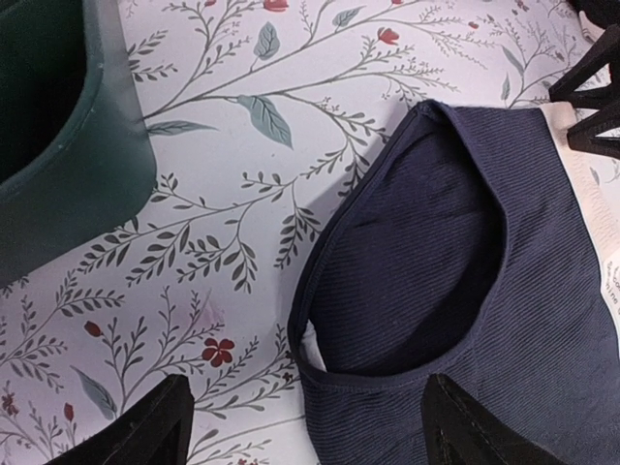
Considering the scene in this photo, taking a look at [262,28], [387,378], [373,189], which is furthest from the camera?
[262,28]

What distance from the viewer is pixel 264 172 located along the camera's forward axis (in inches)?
6.07

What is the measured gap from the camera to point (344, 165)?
15.9 cm

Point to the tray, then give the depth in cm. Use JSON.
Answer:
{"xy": [68, 145], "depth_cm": 6.4}

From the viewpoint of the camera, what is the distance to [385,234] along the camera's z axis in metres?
0.149

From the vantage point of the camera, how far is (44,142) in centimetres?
13.1

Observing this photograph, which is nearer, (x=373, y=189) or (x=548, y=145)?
(x=373, y=189)

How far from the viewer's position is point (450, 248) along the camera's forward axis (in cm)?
15.1

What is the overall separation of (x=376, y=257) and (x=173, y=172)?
10.4 cm

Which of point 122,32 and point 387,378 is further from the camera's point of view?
point 122,32

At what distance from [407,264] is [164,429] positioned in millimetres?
119

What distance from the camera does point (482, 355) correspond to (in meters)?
0.138

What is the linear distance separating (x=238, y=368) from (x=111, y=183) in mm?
93

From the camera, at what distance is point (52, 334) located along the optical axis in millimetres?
128

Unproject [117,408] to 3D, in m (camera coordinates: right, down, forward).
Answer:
(-0.091, 0.087, 0.125)

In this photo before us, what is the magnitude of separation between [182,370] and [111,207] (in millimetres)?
78

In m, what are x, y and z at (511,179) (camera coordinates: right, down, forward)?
(0.117, -0.027, 0.162)

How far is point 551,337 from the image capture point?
0.144 meters
